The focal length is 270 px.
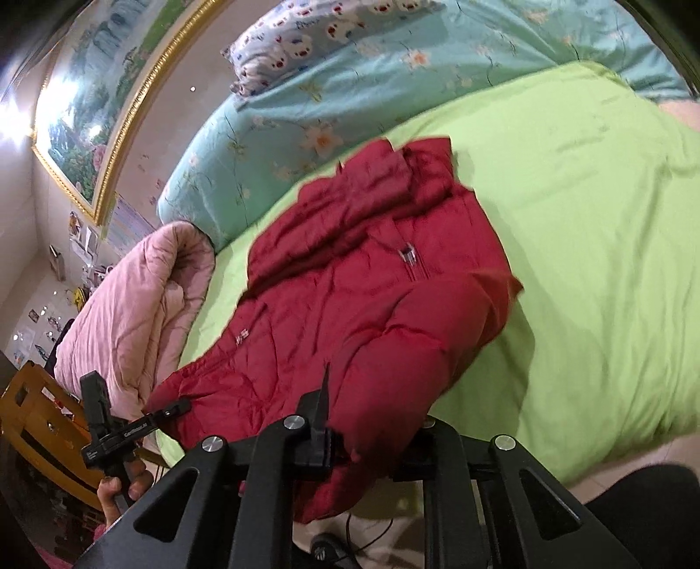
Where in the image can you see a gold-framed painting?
[100, 100]

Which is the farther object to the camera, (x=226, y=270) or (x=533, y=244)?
(x=226, y=270)

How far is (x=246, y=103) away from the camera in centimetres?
54.5

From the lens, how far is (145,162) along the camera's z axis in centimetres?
86.2

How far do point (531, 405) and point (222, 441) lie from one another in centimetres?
18.3

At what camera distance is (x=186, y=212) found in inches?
31.35

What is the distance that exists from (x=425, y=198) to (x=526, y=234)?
0.460ft

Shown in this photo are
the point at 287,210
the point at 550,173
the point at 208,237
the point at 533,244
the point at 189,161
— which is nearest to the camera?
the point at 533,244

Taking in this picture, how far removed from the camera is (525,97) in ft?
1.24

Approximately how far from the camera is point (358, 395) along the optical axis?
0.07 m

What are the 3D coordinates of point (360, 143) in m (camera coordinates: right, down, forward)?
(0.018, -0.404, 0.621)

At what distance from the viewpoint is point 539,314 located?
18.2 centimetres

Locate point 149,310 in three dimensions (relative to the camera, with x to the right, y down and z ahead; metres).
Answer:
(-0.622, 0.035, 0.650)

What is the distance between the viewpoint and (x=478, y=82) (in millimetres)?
443

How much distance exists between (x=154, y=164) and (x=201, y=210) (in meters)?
0.52

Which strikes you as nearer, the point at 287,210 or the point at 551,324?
the point at 551,324

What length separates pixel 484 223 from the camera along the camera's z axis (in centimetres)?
24.1

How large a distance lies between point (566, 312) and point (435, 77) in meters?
0.62

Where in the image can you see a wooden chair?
[36, 411]
